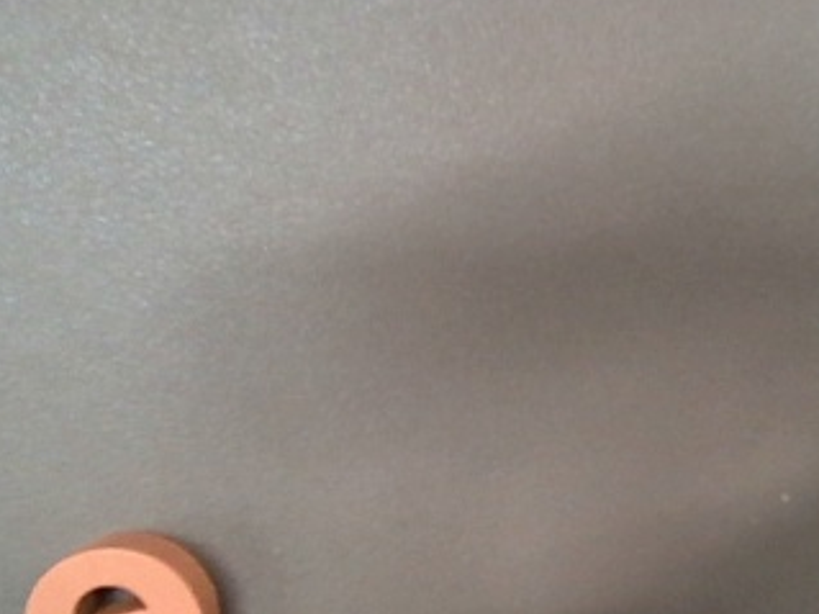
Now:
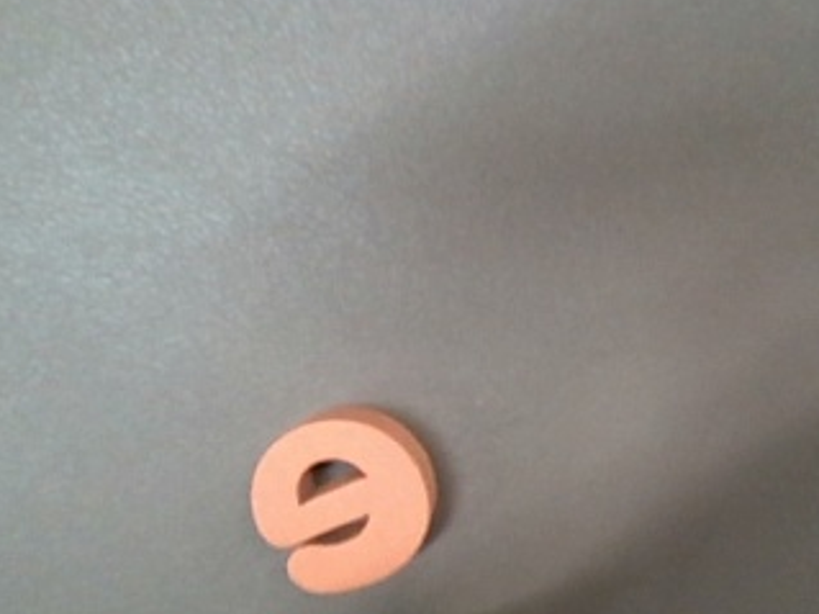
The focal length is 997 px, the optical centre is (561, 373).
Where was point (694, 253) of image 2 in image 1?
[504, 441]
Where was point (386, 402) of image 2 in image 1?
[183, 533]
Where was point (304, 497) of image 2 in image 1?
out of view
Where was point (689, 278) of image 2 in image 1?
[496, 464]
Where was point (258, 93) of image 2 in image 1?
[110, 221]
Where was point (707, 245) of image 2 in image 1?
[517, 436]
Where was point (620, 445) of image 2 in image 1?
[406, 610]
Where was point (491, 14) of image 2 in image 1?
[349, 191]
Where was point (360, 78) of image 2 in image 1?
[213, 225]
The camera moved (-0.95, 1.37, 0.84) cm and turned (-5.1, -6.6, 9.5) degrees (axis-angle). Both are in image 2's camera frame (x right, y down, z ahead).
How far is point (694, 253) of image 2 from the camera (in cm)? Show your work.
In image 1: (504, 441)
Lens distortion: small
Without the rotation = (504, 441) rotated by (5.1, 6.6, -9.5) degrees = (623, 351)
Disparity in y = 351 − 253 = 98 px
Pixels from centre = 351 − 373 = -22 px
Depth = (focal length × move down − pixels from centre × move ahead) ÷ disparity = (997 × 1.37 − (-22) × 0.84) ÷ 98 = (1365.89 − (-18.48)) ÷ 98 = 1384.37 ÷ 98 = 14.1 cm
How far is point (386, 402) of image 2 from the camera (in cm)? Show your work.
In image 1: (183, 533)
Lens distortion: small
Without the rotation = (183, 533) rotated by (5.1, 6.6, -9.5) degrees = (335, 487)
Disparity in y = 487 − 402 = 85 px
Pixels from centre = 487 − 373 = 114 px
Depth = (focal length × move down − pixels from centre × move ahead) ÷ disparity = (997 × 1.37 − 114 × 0.84) ÷ 85 = (1365.89 − 95.76) ÷ 85 = 1270.13 ÷ 85 = 14.9 cm
